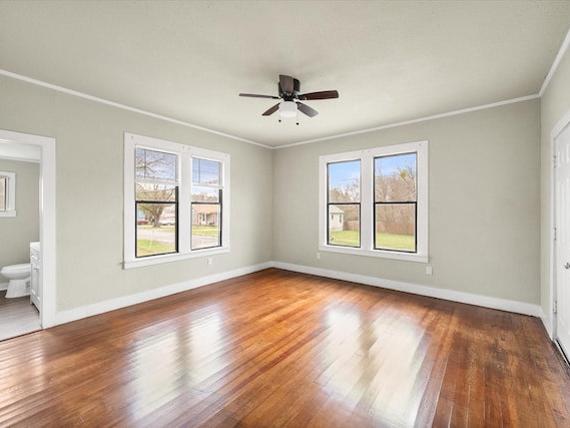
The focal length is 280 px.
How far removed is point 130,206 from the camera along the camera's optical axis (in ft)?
13.2

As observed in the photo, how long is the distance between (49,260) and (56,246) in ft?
0.58

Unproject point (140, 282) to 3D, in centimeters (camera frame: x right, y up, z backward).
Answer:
(-219, -103, -416)

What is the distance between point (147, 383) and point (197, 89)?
10.2ft

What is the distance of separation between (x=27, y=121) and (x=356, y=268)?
17.5 feet

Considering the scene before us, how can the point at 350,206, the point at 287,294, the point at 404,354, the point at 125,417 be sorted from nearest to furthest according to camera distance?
the point at 125,417
the point at 404,354
the point at 287,294
the point at 350,206

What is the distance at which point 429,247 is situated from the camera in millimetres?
4670

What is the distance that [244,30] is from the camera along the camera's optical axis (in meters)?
2.30

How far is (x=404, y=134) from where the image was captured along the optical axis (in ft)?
16.1

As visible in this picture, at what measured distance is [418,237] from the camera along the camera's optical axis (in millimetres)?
4784

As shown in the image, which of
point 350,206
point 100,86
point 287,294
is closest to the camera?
point 100,86

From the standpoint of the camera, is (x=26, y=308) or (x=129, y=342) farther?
(x=26, y=308)

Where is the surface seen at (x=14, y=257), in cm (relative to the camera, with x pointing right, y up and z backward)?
(-493, -78, -488)

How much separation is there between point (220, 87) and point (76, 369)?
3.21 m

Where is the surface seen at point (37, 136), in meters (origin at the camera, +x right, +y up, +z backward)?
(-2.88, 0.90, -3.13)

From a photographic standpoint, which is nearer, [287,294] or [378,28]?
[378,28]

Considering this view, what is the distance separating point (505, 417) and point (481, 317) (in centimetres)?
212

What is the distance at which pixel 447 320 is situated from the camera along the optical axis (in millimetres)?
3671

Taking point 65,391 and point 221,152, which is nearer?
point 65,391

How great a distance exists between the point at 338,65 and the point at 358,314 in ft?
9.91

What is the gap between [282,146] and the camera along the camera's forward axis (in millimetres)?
6474

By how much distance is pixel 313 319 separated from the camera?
363 centimetres

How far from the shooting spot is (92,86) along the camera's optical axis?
10.7 feet
